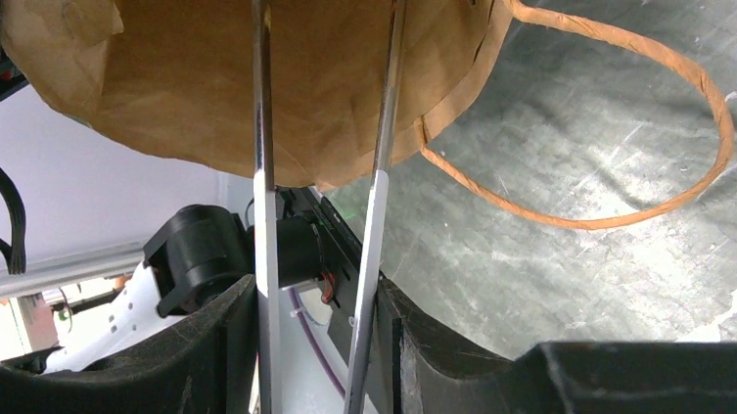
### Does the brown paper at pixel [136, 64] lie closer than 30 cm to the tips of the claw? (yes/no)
Yes.

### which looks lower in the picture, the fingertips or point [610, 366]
Point [610, 366].

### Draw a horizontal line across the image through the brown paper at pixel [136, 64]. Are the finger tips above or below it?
Below.

